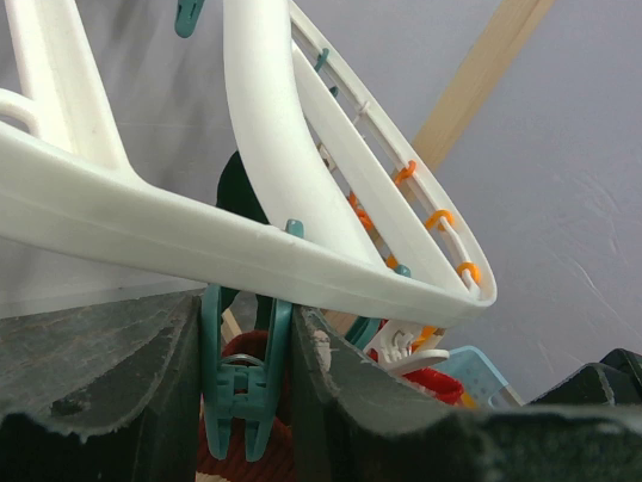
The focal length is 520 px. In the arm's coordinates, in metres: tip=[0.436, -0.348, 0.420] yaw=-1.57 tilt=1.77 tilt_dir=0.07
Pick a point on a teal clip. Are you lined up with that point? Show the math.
Teal clip: pixel (257, 377)
Going straight down, the gripper lands at: (245, 305)
Error right in the image ≈ 0.003 m
Error up in the image ≈ -0.024 m
Image right, in the arm's axes = (cos(yaw), sin(yaw)) = (cos(-1.57), sin(-1.57)) = (0.001, -1.000)
Image up, in the arm's axes = (-sin(yaw), cos(yaw)) = (1.000, 0.001)
Move = error right · image right + error up · image up = 0.003 · (0.001, -1.000) + (-0.024) · (1.000, 0.001) = (-0.024, -0.003) m
Goal = tip + move = (0.436, -0.348) + (-0.024, -0.003) = (0.412, -0.351) m
Distance to move = √((-0.024)² + (-0.003)²) = 0.024 m
Lined up (within 0.02 m)? 0.024 ≥ 0.02, so no
